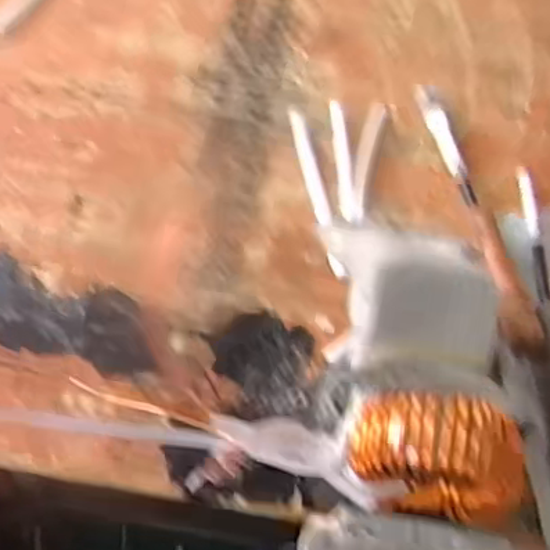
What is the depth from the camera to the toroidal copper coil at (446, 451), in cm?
36.0
